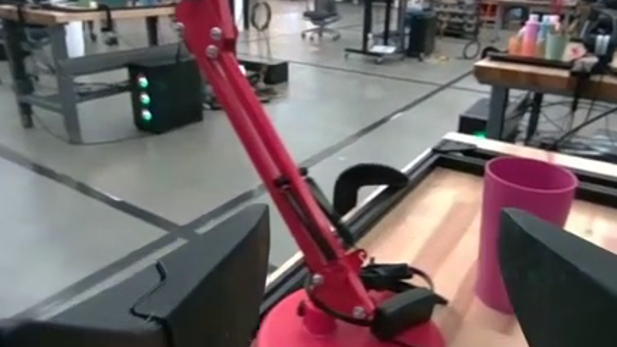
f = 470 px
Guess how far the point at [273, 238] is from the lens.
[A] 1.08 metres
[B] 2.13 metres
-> [B] 2.13 metres
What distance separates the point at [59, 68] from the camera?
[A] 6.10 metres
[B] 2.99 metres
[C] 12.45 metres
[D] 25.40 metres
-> [B] 2.99 metres
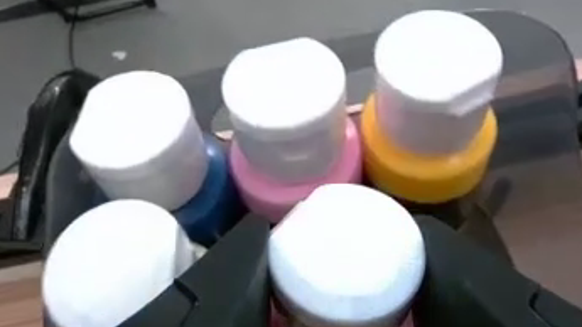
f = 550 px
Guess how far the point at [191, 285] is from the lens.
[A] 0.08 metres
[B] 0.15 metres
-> [A] 0.08 metres
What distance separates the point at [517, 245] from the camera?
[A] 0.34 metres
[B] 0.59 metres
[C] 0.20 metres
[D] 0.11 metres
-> [C] 0.20 metres
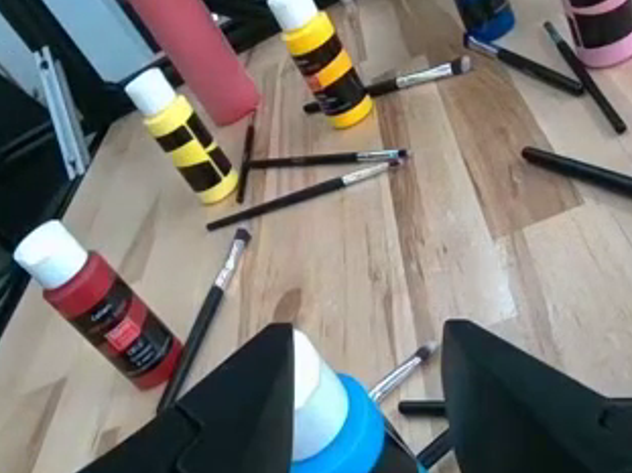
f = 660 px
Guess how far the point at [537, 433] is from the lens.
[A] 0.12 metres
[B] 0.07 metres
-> [B] 0.07 metres
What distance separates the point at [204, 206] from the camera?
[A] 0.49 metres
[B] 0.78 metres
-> [A] 0.49 metres
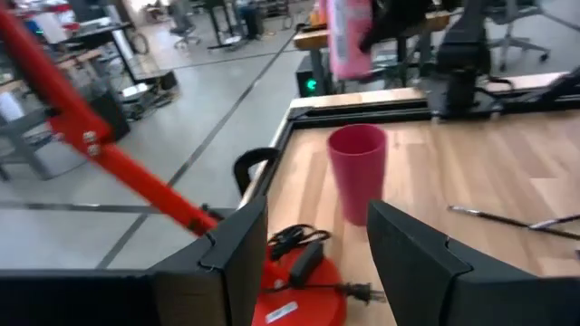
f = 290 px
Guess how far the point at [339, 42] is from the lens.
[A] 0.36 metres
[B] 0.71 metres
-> [A] 0.36 metres
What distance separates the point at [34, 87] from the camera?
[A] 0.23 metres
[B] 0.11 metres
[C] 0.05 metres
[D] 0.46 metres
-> [A] 0.23 metres
